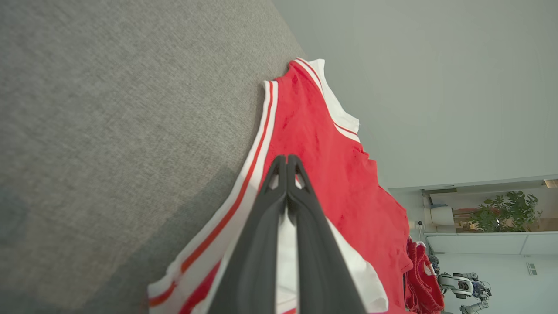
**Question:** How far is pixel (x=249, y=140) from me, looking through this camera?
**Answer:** 0.14 metres

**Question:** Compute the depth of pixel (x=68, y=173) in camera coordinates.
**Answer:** 0.07 metres

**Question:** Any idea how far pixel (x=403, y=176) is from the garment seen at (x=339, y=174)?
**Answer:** 0.73 metres

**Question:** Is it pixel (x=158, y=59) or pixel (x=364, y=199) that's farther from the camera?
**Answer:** Pixel (x=364, y=199)

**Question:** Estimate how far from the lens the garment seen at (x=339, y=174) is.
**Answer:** 0.23 metres

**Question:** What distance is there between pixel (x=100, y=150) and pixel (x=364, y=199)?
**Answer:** 0.24 metres

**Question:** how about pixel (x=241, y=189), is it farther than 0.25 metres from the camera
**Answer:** No

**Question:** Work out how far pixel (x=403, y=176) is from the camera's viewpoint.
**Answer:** 0.82 metres

